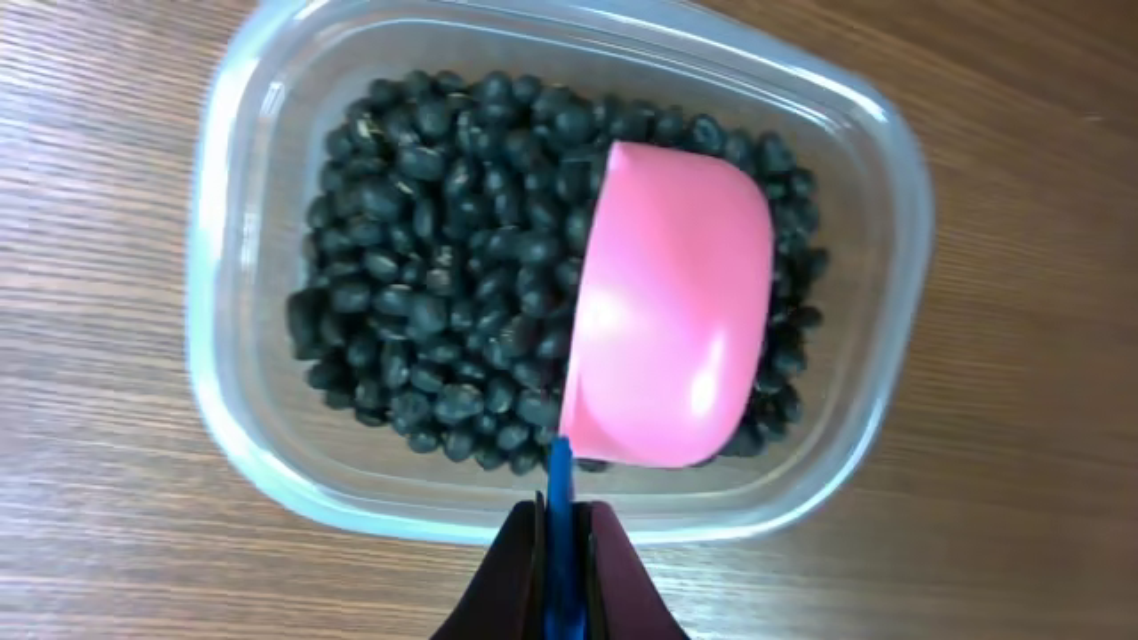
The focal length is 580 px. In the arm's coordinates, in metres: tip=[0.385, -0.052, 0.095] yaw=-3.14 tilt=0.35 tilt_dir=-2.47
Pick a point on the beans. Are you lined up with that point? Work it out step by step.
Beans: pixel (427, 267)
Where the gripper would land: (508, 421)
Offset right in the image ≈ -0.018 m
Offset up in the image ≈ 0.036 m
Image right, in the arm's axes = (cos(yaw), sin(yaw)) = (cos(-3.14), sin(-3.14)) = (-1.000, -0.002)
Image up, in the arm's axes = (-sin(yaw), cos(yaw)) = (0.002, -1.000)
Move = offset right × image right + offset up × image up = -0.018 × (-1.000, -0.002) + 0.036 × (0.002, -1.000) = (0.018, -0.036) m
New position = tip + move = (0.385, -0.052) + (0.018, -0.036) = (0.403, -0.088) m
Length of the move = √(0.018² + (-0.036)²) = 0.040 m
Lined up (within 0.02 m)? 0.040 ≥ 0.02, so no
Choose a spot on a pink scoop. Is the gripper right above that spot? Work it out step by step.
Pink scoop: pixel (667, 304)
Where the gripper would land: (508, 421)
Offset right in the image ≈ 0.025 m
Offset up in the image ≈ 0.033 m
Image right, in the arm's axes = (cos(yaw), sin(yaw)) = (cos(-3.14), sin(-3.14)) = (-1.000, -0.002)
Image up, in the arm's axes = (-sin(yaw), cos(yaw)) = (0.002, -1.000)
Move = offset right × image right + offset up × image up = 0.025 × (-1.000, -0.002) + 0.033 × (0.002, -1.000) = (-0.025, -0.033) m
New position = tip + move = (0.385, -0.052) + (-0.025, -0.033) = (0.360, -0.085) m
Length of the move = √((-0.025)² + (-0.033)²) = 0.041 m
Lined up (within 0.02 m)? 0.041 ≥ 0.02, so no
